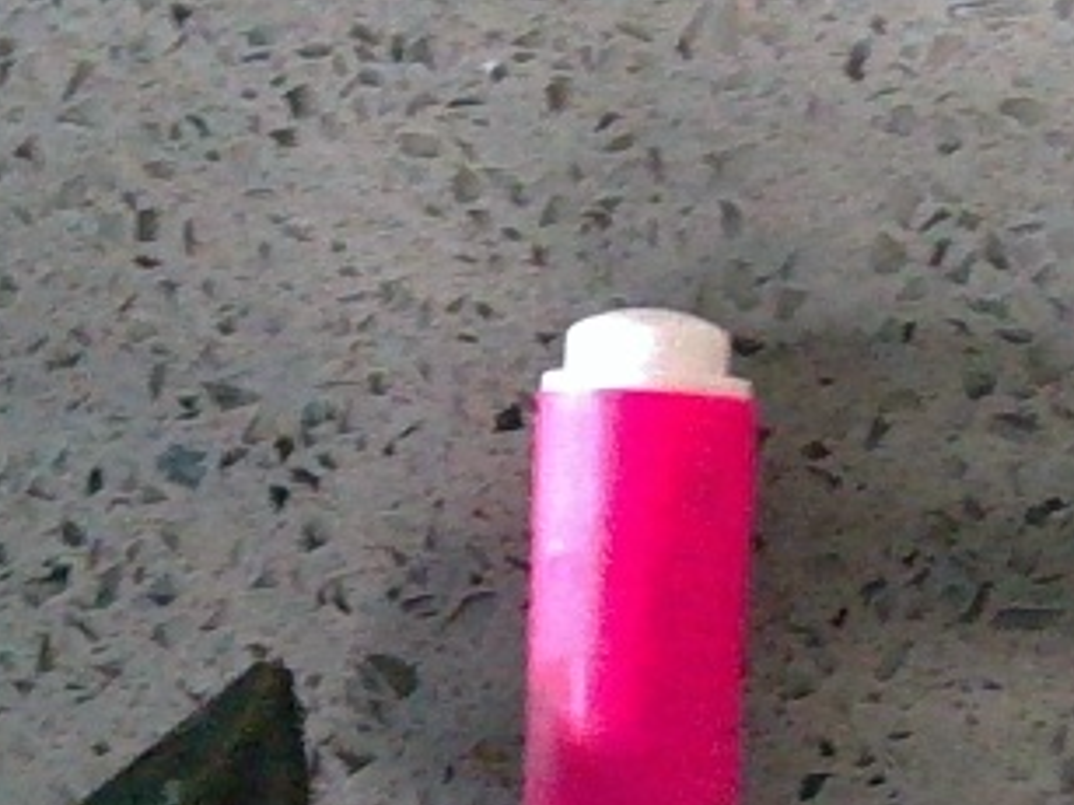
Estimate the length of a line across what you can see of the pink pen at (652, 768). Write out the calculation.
Actual span ~ 1.5 cm
Edges: (527, 764), (741, 772)
Span in pixels = sqrt((741 - 527)**2 + (772 - 764)**2) = 214 px
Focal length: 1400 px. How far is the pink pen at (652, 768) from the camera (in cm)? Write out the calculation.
Distance = focal length * actual span / span in pixels = 1400 * 1.5 / 214 = 9.8 cm
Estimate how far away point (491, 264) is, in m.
0.110
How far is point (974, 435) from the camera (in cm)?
10.5
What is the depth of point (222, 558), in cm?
11.0
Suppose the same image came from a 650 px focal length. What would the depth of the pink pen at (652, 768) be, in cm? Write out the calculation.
Distance = focal length * actual span / span in pixels = 650 * 1.5 / 214 = 4.6 cm
